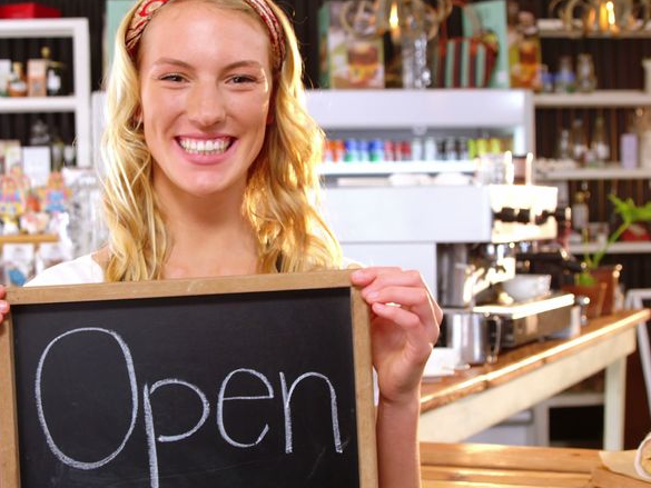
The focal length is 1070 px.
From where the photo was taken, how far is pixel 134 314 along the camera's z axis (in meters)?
1.20

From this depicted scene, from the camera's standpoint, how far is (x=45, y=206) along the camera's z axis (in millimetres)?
3723

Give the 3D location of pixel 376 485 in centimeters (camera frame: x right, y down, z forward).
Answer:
(6, 27, 119)

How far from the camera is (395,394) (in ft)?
4.26

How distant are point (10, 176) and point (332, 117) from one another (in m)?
1.98

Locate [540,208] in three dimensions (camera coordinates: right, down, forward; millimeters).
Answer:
(729, -121, 3713)

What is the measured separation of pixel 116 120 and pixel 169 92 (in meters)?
0.17

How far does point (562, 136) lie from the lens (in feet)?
19.9

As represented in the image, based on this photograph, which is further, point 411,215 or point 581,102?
point 581,102

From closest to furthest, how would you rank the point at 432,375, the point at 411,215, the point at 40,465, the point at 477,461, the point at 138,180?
the point at 40,465, the point at 138,180, the point at 477,461, the point at 432,375, the point at 411,215

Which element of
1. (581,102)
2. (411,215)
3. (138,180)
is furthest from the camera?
(581,102)

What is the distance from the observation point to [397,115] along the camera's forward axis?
5.39 m

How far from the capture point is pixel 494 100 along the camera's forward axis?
5.49m

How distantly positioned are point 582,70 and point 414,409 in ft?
16.3

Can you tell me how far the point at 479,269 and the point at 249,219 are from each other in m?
1.96

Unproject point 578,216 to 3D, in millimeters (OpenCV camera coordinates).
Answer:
(1382, -152, 5996)

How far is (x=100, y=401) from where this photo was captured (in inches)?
47.1

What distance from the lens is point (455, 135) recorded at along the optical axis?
5.80 m

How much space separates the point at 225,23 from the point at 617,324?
3.09 metres

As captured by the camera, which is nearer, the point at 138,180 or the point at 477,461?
the point at 138,180

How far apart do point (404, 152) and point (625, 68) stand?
1.69m

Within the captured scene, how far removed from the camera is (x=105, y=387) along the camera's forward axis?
1.20 metres

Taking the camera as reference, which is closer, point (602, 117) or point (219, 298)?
point (219, 298)
